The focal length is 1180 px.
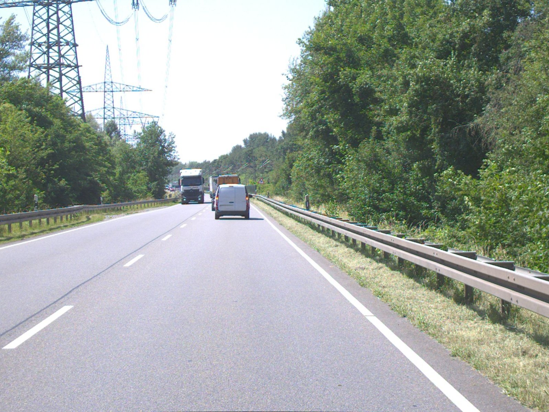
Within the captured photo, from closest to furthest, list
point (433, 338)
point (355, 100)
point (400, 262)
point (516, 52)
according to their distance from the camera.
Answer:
point (433, 338), point (400, 262), point (516, 52), point (355, 100)

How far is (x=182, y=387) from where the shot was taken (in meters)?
8.99

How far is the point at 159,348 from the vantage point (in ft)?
36.5

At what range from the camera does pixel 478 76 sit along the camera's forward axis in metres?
35.4

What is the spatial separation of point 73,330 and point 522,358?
4.82 metres

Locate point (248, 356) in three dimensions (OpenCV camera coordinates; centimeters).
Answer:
(-24, 135, 1064)

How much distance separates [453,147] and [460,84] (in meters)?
1.94

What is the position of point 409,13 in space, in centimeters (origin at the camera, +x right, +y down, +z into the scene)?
(643, -910, 5604)

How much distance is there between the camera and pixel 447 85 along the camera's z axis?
36500 millimetres

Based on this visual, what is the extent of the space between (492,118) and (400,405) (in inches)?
938

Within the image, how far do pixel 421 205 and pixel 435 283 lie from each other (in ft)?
82.9

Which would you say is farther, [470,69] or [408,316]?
[470,69]

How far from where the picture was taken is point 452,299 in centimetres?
1486

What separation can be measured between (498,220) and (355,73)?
24903 mm

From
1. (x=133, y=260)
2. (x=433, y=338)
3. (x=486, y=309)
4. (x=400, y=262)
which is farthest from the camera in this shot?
(x=133, y=260)

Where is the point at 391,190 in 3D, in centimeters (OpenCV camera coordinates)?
(431, -57, 4355)

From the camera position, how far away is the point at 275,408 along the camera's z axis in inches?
323

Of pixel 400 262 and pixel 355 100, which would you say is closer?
pixel 400 262

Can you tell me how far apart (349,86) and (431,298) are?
40.5 metres

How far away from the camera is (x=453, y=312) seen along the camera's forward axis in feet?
44.8

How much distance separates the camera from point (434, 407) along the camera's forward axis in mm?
8305

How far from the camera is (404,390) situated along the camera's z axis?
29.2ft

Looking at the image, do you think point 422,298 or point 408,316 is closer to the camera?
point 408,316
